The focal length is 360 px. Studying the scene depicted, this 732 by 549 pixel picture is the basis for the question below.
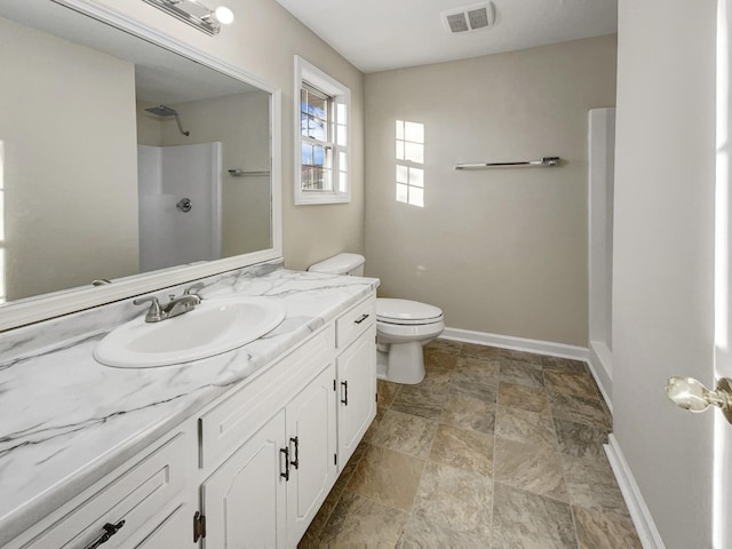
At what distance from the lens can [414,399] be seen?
2.18 meters

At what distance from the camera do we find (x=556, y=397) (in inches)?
85.8

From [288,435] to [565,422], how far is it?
1590mm

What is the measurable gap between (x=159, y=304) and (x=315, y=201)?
1.34 meters

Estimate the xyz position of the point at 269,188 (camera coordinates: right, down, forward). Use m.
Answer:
(-0.51, -0.46, 1.91)

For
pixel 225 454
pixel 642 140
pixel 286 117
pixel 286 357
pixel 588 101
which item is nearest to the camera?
pixel 225 454

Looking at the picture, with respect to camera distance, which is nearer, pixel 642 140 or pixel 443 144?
pixel 642 140

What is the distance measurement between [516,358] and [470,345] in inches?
14.4

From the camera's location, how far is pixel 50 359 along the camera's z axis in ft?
2.92

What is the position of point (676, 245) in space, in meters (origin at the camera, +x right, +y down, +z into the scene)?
(0.87, -0.08, 1.01)

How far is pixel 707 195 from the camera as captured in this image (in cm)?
85

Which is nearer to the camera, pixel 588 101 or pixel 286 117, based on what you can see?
pixel 286 117

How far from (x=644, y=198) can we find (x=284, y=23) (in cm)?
196

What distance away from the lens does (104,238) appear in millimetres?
1153

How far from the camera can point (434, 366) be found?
8.55 ft

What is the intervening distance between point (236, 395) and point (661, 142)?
4.65 feet

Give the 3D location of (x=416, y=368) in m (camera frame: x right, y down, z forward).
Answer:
(0.34, 0.62, 2.38)

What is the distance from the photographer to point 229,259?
1.66 metres

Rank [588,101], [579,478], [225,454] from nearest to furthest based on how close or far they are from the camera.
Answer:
[225,454] < [579,478] < [588,101]

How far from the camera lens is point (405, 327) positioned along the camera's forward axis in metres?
2.21

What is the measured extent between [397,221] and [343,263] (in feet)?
2.85

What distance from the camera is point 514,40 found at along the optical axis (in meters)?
2.46

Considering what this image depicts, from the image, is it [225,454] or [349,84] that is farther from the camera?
[349,84]
